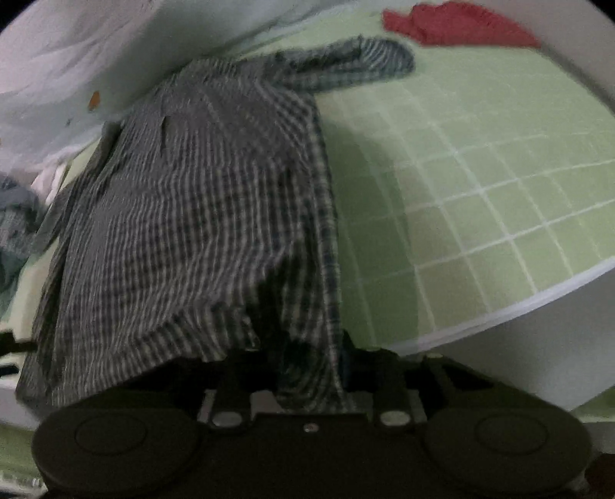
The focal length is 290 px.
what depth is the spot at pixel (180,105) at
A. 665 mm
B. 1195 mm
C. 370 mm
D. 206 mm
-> C
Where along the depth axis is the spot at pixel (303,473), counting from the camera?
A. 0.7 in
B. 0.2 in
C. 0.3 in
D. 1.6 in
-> D
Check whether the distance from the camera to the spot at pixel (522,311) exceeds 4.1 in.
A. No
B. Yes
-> B
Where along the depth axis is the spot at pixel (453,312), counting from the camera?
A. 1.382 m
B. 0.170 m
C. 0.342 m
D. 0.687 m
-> B
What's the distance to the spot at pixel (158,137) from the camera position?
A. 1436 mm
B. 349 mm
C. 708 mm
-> B
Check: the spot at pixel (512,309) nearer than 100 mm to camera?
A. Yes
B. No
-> B
